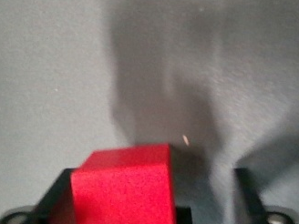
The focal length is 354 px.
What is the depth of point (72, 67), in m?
0.16
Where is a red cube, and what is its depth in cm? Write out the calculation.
Position in the image: (124, 217)
Edges: (74, 211), (173, 203)
Apparent size = sqrt((173 - 74)^2 + (211 - 203)^2) = 99 px
Actual size ≈ 3.5 cm
Distance = focal length * actual size / apparent size = 354 * 3.5 / 99 = 12.5 cm
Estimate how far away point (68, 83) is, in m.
0.16
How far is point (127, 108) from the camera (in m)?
0.16
